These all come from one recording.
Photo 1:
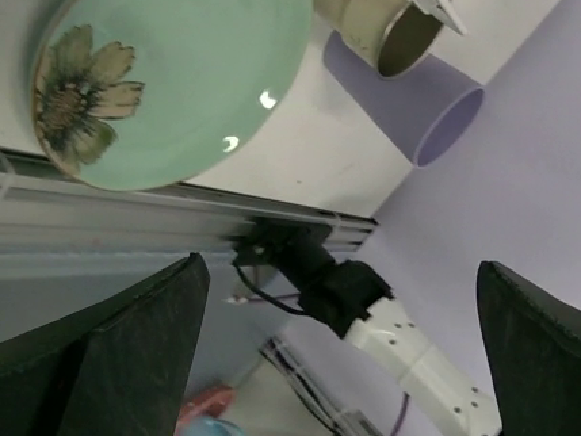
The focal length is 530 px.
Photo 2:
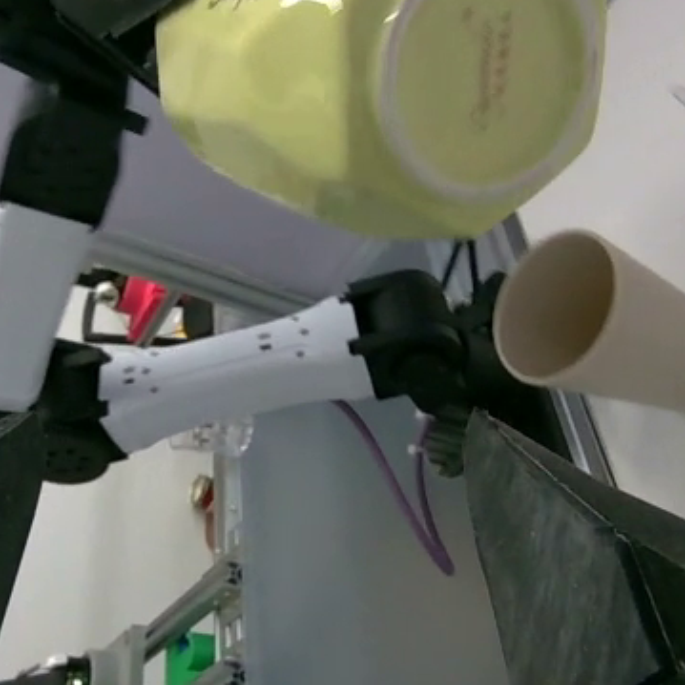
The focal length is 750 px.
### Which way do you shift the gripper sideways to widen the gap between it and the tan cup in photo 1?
Left

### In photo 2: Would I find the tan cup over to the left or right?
Right

